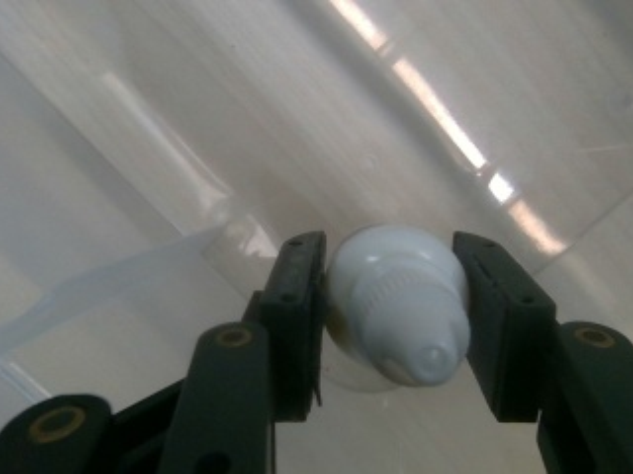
[request] For this image, determine the depth of the white bottle @ (402, 301). Report lengths in centimeters. Just the number.
[reply] 7.2
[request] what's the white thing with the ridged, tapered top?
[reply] a small capped bottle
[request] How far from the camera would you say pixel (64, 48) is? Report lengths in centimeters. Just the number.
[reply] 15.8
[request] Pixel (420, 97) farther than pixel (550, 392) by? Report lengths in centimeters. Just the number.
[reply] 8.2
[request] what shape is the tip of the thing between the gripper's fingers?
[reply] it's roughly cone-shaped with a blunt, rounded end.
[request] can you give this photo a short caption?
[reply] gripper holding a small white bottle
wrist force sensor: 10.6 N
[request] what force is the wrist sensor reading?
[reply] the wrist force sensor reads 10.6 N.
